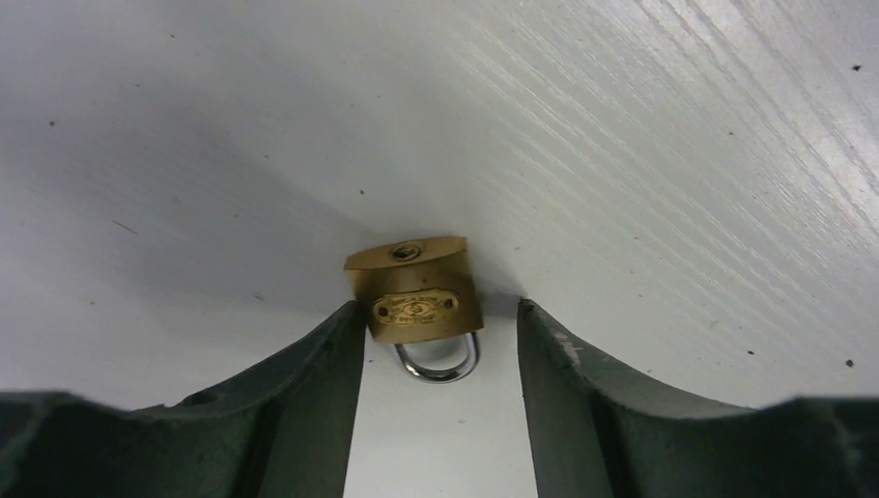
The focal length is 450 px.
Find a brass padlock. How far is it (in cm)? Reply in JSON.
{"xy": [410, 277], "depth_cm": 13.0}
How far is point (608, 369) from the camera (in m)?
0.088
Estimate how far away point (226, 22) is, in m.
0.102
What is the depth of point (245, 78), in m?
0.109
